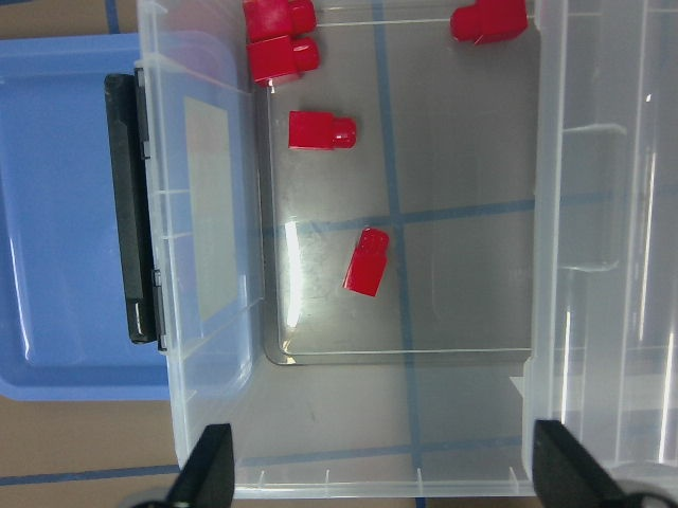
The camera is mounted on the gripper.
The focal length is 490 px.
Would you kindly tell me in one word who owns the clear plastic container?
Unknown.
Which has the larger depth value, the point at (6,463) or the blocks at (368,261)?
the point at (6,463)
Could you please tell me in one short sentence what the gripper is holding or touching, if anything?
The gripper doesn't appear to be holding anything.
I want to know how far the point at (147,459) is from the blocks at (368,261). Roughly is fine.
32 centimetres
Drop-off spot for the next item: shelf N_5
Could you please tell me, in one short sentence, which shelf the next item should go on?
The next item should go on shelf N_5.
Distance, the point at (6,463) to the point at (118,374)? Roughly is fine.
17 centimetres
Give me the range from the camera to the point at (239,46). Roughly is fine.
41 centimetres
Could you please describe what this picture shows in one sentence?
A top-down view shows a clear plastic container with several small red objects inside, next to a blue tray on a brown surface marked with blue lines.
